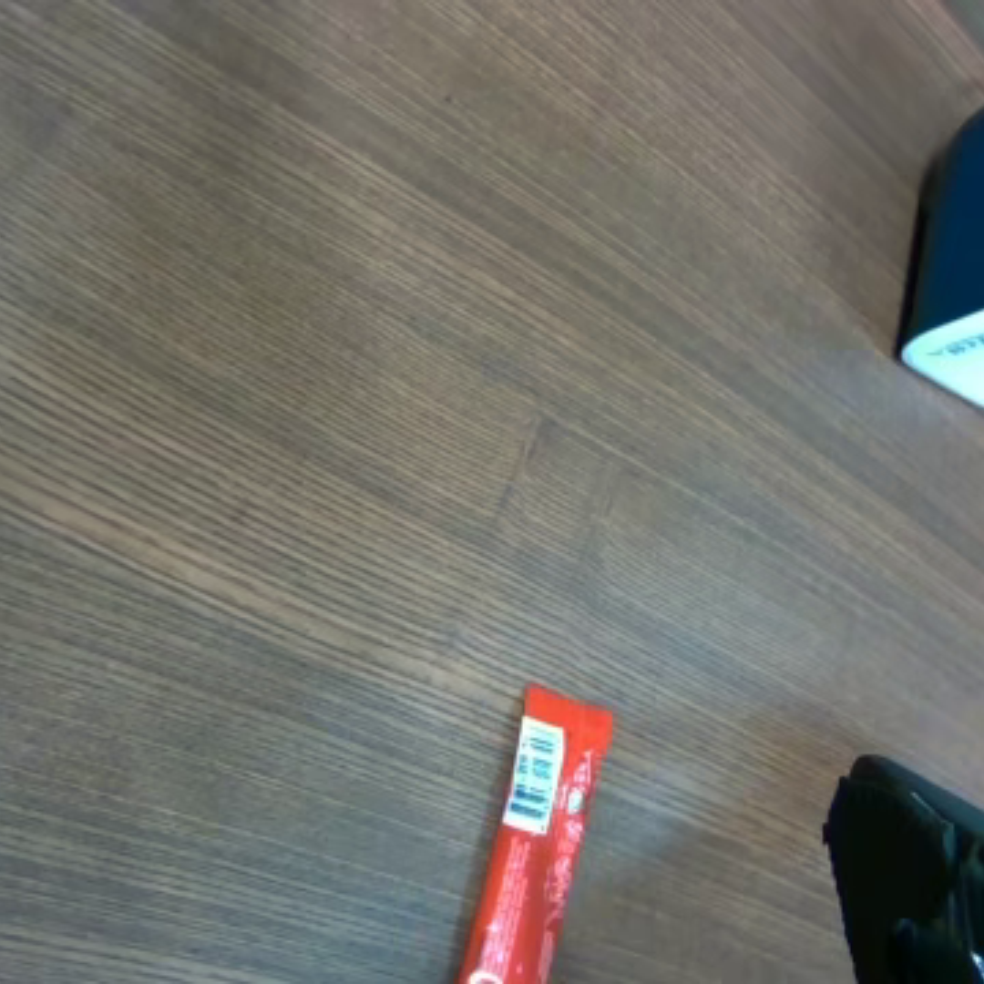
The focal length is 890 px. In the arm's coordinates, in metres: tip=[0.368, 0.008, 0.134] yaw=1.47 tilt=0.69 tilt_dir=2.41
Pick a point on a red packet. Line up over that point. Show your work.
Red packet: pixel (567, 728)
Spot straight below the gripper: (137, 667)
Gap right in the picture ≈ 0.135 m
Gap up in the picture ≈ -0.024 m
Picture right, in the arm's axes = (cos(yaw), sin(yaw)) = (cos(1.47), sin(1.47)) = (0.101, 0.995)
Picture up, in the arm's axes = (-sin(yaw), cos(yaw)) = (-0.995, 0.101)
Move = gap right × picture right + gap up × picture up = 0.135 × (0.101, 0.995) + (-0.024) × (-0.995, 0.101) = (0.038, 0.132) m
Target = tip + move = (0.368, 0.008) + (0.038, 0.132) = (0.406, 0.140) m
Length of the move = √(0.038² + 0.132²) = 0.137 m
Already lined up (within 0.02 m)? 0.137 ≥ 0.02, so no
